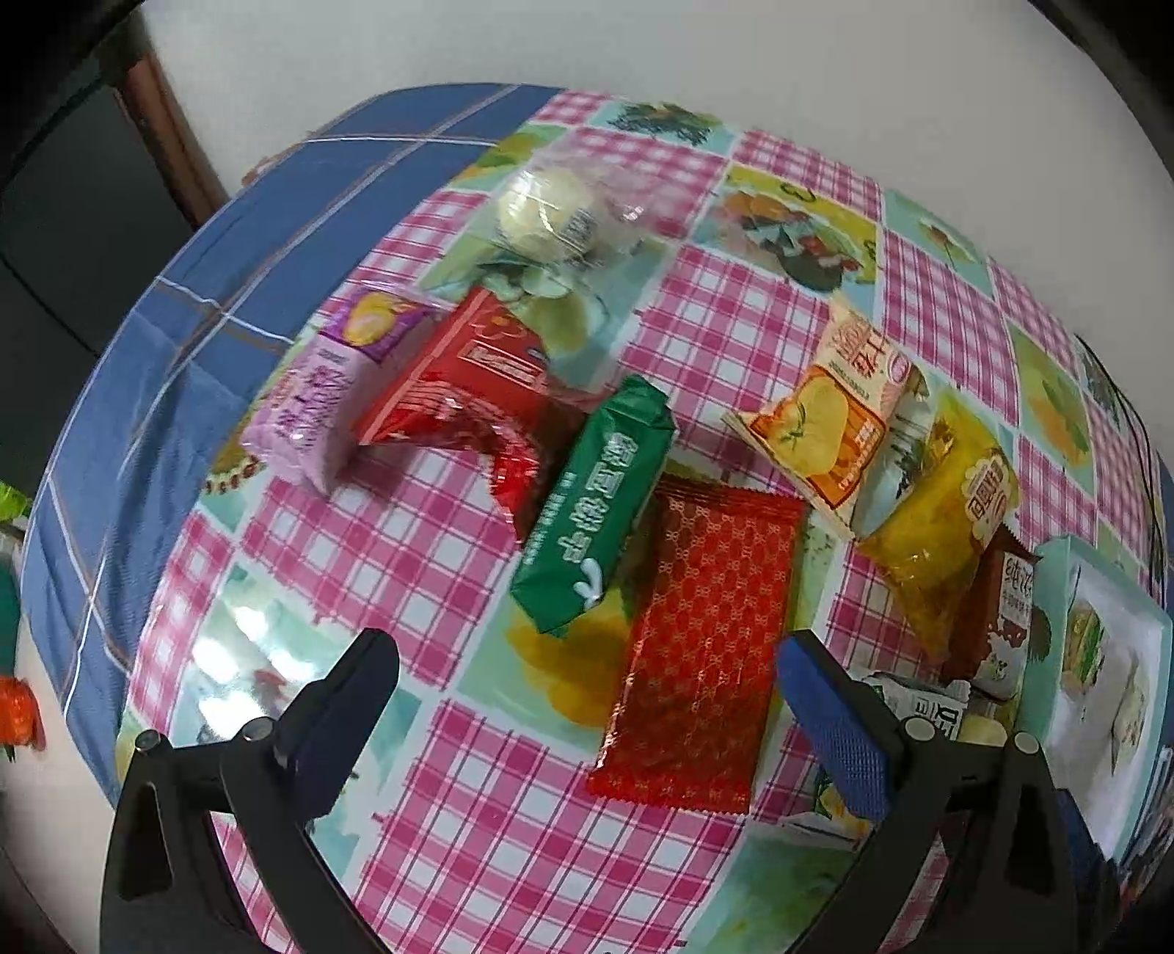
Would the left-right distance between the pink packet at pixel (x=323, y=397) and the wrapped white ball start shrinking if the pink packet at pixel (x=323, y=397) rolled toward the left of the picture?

no

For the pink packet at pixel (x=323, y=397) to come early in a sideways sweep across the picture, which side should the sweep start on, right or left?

left

